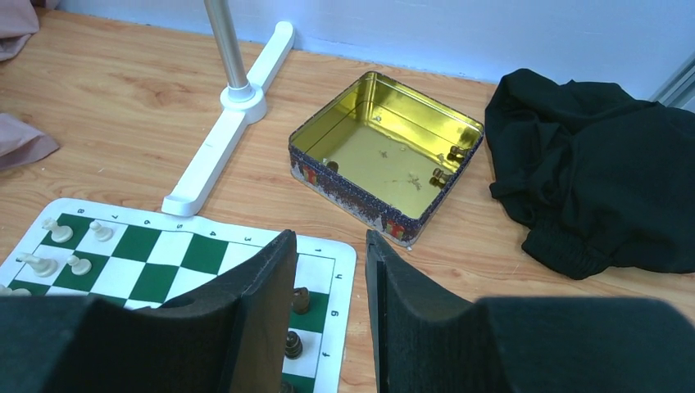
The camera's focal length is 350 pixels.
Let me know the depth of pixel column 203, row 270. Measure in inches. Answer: It's 14 inches away.
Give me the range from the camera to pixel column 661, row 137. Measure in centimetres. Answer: I'd say 32 centimetres.
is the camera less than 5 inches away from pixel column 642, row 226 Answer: No
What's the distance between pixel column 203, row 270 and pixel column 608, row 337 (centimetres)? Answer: Straight line: 36 centimetres.
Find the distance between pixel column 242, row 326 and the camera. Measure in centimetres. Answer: 7 centimetres from the camera.
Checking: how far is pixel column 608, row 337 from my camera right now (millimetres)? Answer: Maybe 31 millimetres.
